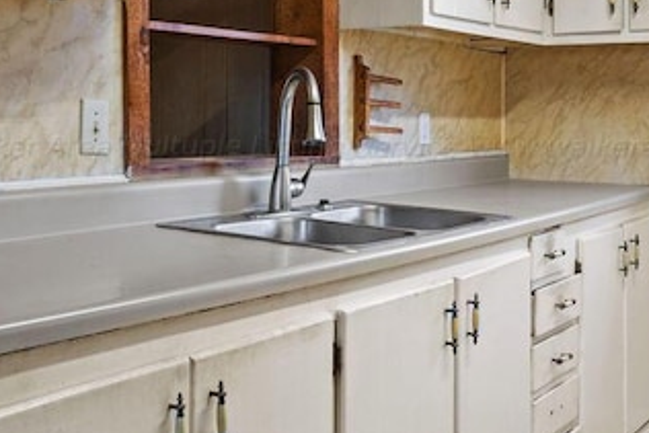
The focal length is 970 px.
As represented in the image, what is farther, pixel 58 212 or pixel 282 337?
pixel 58 212

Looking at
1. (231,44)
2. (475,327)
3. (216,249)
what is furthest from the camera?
(231,44)

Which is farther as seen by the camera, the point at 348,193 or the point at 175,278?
the point at 348,193

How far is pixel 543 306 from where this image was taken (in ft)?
8.27

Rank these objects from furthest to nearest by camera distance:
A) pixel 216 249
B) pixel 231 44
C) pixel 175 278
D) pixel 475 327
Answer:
pixel 231 44 → pixel 475 327 → pixel 216 249 → pixel 175 278

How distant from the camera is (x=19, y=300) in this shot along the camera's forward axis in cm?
133

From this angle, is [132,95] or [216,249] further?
[132,95]

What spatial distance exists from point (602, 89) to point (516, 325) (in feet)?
4.94

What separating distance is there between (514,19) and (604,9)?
37 cm

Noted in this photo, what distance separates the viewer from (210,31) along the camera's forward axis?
2394mm

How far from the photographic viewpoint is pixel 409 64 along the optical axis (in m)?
3.20

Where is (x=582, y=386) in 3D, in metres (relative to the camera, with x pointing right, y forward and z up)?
(0.74, 2.81, -0.49)

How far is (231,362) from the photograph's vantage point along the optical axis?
5.00 ft

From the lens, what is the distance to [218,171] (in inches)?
97.8

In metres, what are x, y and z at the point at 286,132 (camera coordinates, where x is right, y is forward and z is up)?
(-0.10, 2.44, 0.21)

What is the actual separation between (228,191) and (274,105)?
679 millimetres

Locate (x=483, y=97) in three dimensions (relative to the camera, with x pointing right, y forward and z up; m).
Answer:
(0.60, 3.64, 0.45)

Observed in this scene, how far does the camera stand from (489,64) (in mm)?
3670

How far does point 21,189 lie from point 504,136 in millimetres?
2264

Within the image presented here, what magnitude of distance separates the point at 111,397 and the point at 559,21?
245 centimetres

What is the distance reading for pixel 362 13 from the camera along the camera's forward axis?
9.23 feet

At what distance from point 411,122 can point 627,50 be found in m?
0.91

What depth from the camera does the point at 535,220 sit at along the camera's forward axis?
2.43 metres
